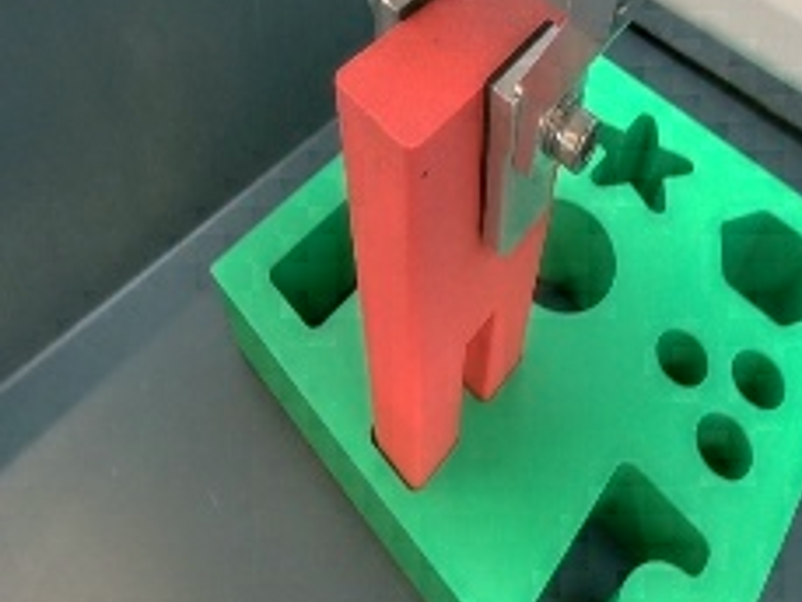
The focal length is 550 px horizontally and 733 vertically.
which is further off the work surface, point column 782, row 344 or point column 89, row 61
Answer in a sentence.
Of point column 782, row 344 and point column 89, row 61, point column 89, row 61 is higher.
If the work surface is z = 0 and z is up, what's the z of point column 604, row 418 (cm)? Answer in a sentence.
Point column 604, row 418 is 4.9cm above the work surface.
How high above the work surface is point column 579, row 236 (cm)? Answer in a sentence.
Point column 579, row 236 is 3.4cm above the work surface.
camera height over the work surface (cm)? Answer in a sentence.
The lens's height over the work surface is 24.6cm.
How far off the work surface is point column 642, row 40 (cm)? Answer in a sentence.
Measured up from the work surface, point column 642, row 40 is at 0.0cm.
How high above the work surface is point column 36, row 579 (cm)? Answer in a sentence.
Point column 36, row 579 is 0.0cm above the work surface.
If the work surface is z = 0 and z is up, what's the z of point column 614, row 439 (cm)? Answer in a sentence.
Point column 614, row 439 is 4.9cm above the work surface.
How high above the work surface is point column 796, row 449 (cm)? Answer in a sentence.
Relative to the work surface, the height of point column 796, row 449 is 4.9cm.
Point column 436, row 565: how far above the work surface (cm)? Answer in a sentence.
Relative to the work surface, the height of point column 436, row 565 is 4.8cm.
